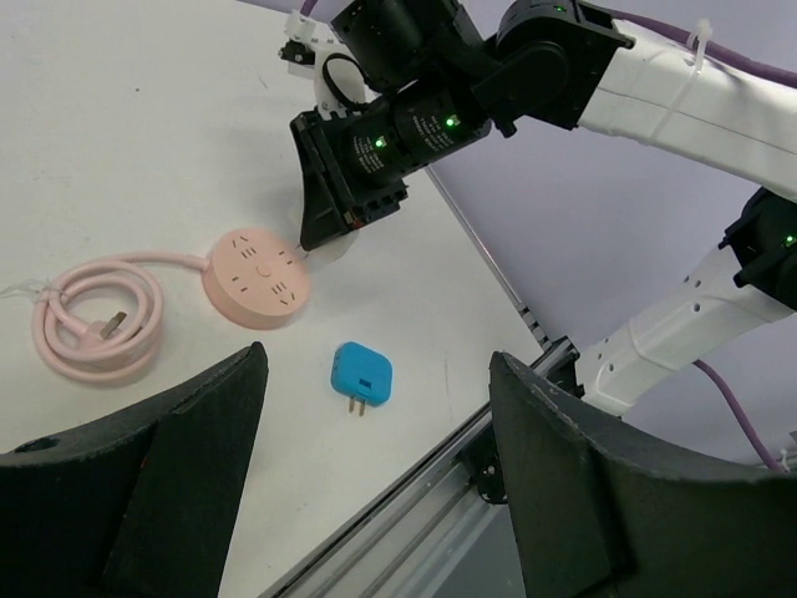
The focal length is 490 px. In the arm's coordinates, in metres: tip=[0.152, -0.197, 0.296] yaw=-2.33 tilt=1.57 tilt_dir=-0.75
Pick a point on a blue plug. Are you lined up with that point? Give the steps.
Blue plug: at (361, 370)
Going straight down, the gripper lands at: (128, 540)
Offset right in the picture ≈ 0.161 m
Offset up in the picture ≈ 0.186 m
Picture right, in the arm's axes = (cos(yaw), sin(yaw)) = (cos(-2.33), sin(-2.33)) = (-0.688, -0.725)
Picture up, in the arm's axes = (-sin(yaw), cos(yaw)) = (0.725, -0.688)
Move = offset right × picture right + offset up × picture up = 0.161 × (-0.688, -0.725) + 0.186 × (0.725, -0.688) = (0.024, -0.245) m
Target = tip + move = (0.152, -0.197) + (0.024, -0.245) = (0.176, -0.442) m
Distance to move = √(0.024² + (-0.245)²) = 0.246 m
Lined up (within 0.02 m)? 0.246 ≥ 0.02, so no
